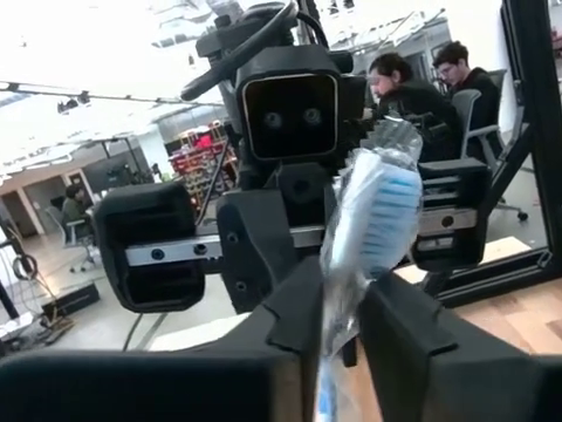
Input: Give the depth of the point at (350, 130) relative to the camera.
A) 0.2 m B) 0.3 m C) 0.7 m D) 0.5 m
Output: A) 0.2 m
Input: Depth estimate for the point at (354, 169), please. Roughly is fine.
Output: 0.1 m
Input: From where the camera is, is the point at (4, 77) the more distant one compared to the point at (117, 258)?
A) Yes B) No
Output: A) Yes
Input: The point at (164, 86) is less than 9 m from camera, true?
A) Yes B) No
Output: A) Yes
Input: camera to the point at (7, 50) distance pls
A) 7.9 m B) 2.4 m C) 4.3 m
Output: C) 4.3 m
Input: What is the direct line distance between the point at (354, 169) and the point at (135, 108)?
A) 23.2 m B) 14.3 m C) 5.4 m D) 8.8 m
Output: C) 5.4 m
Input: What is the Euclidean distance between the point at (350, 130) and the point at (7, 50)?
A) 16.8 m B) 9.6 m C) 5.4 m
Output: C) 5.4 m
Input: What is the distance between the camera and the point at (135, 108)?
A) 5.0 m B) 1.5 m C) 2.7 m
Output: A) 5.0 m
